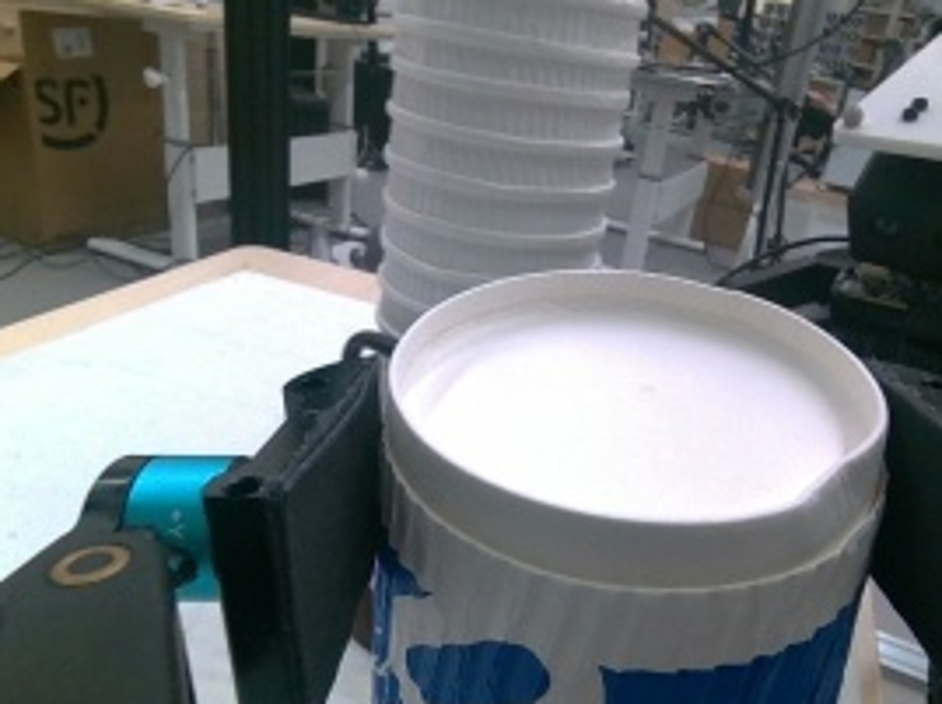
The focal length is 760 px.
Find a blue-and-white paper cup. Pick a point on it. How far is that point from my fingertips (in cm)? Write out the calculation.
Where the fingertips would meet: at (611, 452), depth ~ 11.4 cm
Blue-and-white paper cup: at (628, 562), depth ~ 7.4 cm
Ahead = object depth - fingertip depth = 7.4 - 11.4 = -4.0 cm
Right of the fingertips ~ -0.2 cm
Down from the fingertips ~ 0.8 cm
Straight-line distance = sqrt(ahead**2 + right**2 + down**2) = sqrt((-4.0)**2 + (-0.2)**2 + 0.8**2) = 4.1 cm
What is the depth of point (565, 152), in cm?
23.0
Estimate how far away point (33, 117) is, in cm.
208.2
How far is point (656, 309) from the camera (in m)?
0.129
